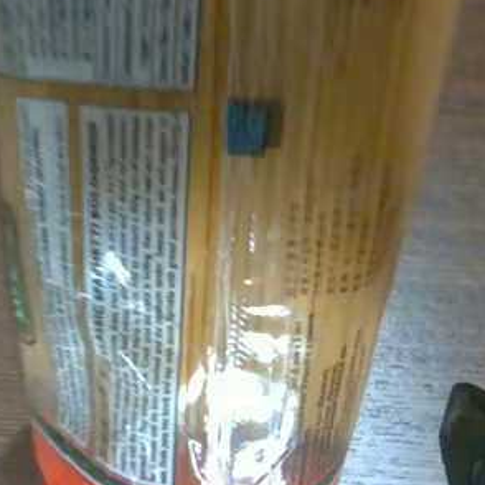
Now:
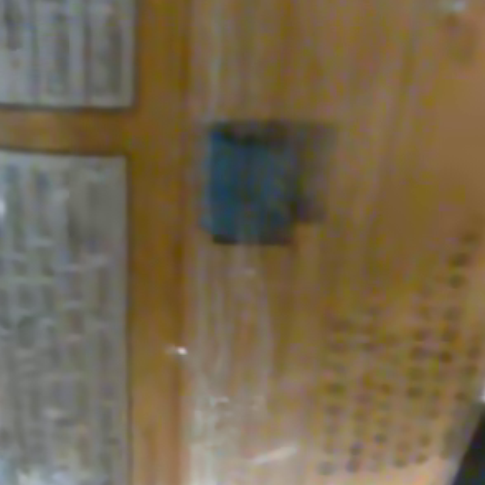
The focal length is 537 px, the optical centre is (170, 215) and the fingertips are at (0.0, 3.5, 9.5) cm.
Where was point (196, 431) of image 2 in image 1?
[219, 261]
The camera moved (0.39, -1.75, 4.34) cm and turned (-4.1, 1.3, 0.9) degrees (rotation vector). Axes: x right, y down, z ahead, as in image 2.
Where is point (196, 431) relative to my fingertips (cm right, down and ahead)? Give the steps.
Same point in image 1: (219, 261)
Lens distortion: small
With the camera's turn undone = (219, 261) rotated by (4.1, -1.3, -0.9) degrees = (207, 222)
Shift in y = 222 - 431 = -209 px
Pixels from centre = 222 - 215 = 7 px
Depth = (focal length * move down - pixels from centre * move ahead) / shift = (537 * (-1.75) - 7 * 4.34) / (-209) = (-939.75 - 30.38) / (-209) = -970.13 / (-209) = 4.6 cm
Right of the camera = (x - centre x) * depth / focal length = (196 - 170) * 4.6 / 537 = 0.2 cm
Down from the camera = (y - centre y) * depth / focal length = (431 - 215) * 4.6 / 537 = 1.9 cm
From the fingertips = (right, down, depth) - fingertips = (0.2, 1.9, 4.6) - (0.0, 3.5, 9.5) = (0.2, -1.6, -4.9) cm
Between the fingers? no
